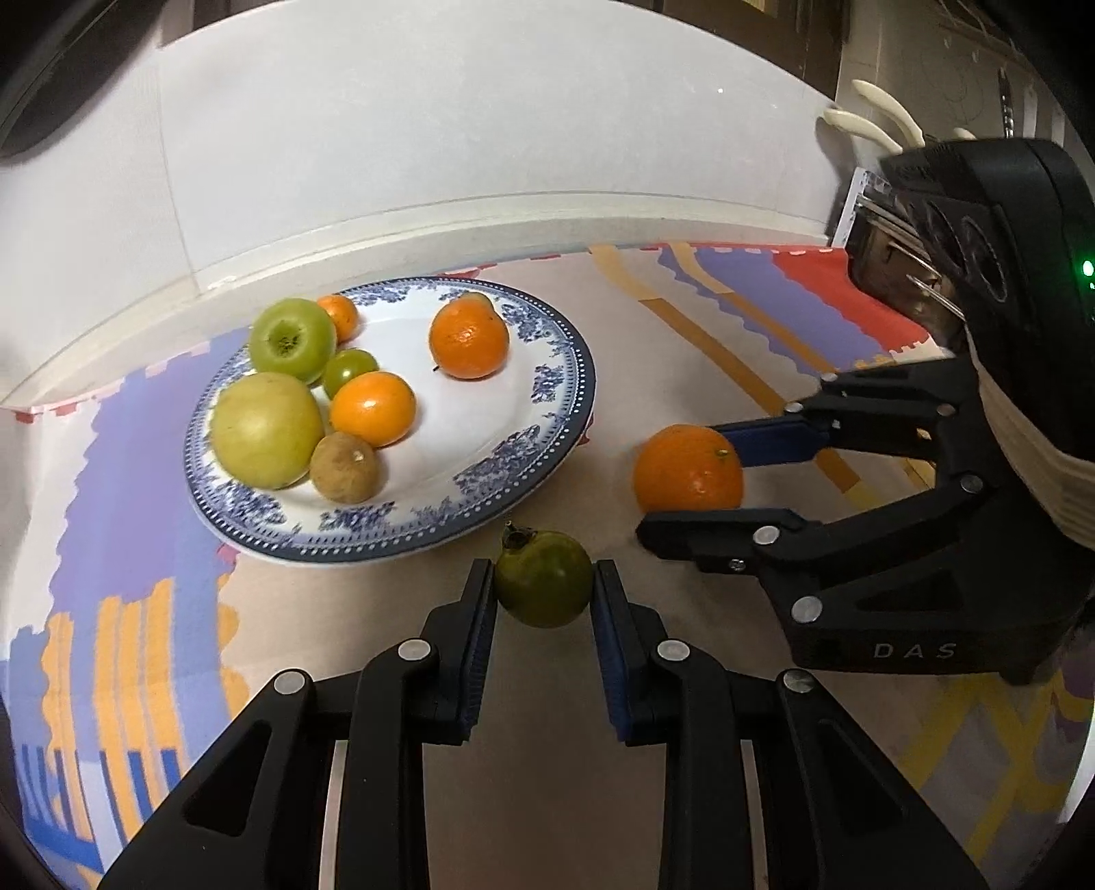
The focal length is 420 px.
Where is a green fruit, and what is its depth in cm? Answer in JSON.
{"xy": [543, 584], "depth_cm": 10.8}
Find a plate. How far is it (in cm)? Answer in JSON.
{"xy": [562, 384], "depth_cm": 19.6}
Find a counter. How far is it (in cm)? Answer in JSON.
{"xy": [685, 384], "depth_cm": 22.3}
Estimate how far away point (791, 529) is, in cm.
9.4
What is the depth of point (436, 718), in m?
0.064
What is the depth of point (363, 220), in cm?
24.2
